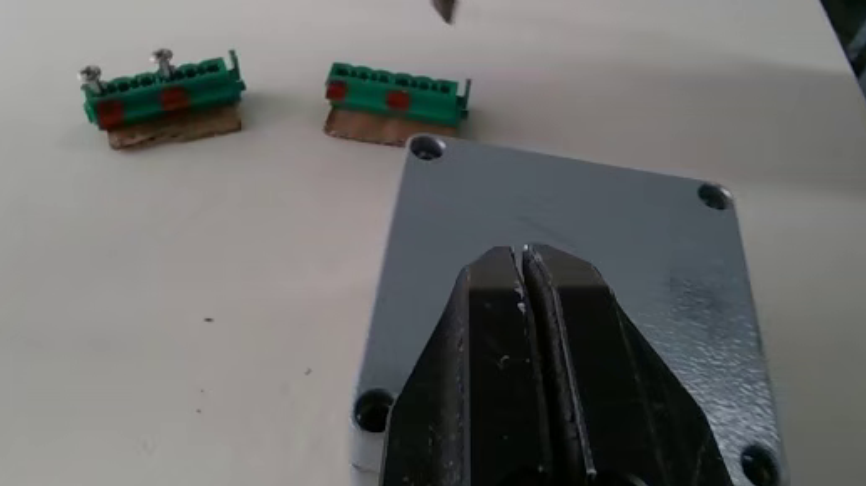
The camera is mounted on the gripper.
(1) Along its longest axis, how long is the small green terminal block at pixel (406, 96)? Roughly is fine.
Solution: 2 in
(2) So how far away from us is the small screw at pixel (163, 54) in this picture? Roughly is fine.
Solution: 8 in
